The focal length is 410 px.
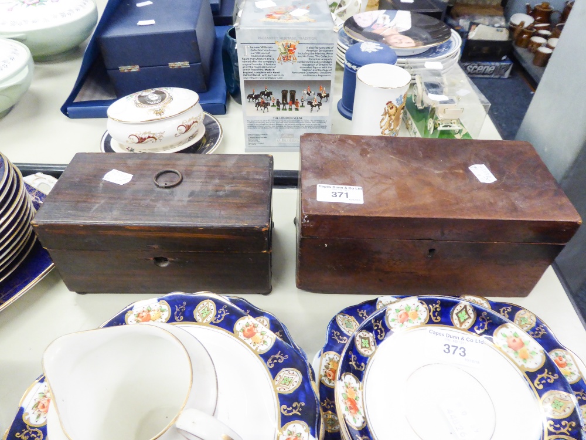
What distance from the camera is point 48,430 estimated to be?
0.33 metres

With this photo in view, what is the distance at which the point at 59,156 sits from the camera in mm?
827

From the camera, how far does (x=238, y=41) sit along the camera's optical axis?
2.25 ft

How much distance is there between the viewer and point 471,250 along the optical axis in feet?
1.79

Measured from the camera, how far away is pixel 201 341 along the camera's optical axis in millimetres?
444

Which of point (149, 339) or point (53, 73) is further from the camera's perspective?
point (53, 73)

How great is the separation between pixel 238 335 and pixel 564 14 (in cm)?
265

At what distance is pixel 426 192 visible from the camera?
0.54 meters

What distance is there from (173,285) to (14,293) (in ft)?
0.71

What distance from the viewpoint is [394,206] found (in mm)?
521

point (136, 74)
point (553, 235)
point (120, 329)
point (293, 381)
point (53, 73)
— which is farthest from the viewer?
point (53, 73)

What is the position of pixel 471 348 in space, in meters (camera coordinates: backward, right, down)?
(-0.48, 0.21, 0.15)

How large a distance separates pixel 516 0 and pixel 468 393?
276cm

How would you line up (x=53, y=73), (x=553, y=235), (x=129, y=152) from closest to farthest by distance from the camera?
(x=553, y=235) → (x=129, y=152) → (x=53, y=73)

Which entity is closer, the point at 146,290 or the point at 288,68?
the point at 146,290

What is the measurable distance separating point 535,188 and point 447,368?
276 millimetres

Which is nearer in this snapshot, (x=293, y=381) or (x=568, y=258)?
(x=293, y=381)

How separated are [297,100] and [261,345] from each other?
1.60 ft

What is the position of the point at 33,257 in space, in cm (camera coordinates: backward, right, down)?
(-62, -39, 6)

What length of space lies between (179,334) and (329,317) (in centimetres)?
29

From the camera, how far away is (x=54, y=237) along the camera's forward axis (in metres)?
0.52

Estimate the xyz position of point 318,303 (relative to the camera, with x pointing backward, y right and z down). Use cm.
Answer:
(-61, 4, 12)

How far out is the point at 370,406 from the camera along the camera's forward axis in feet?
1.39
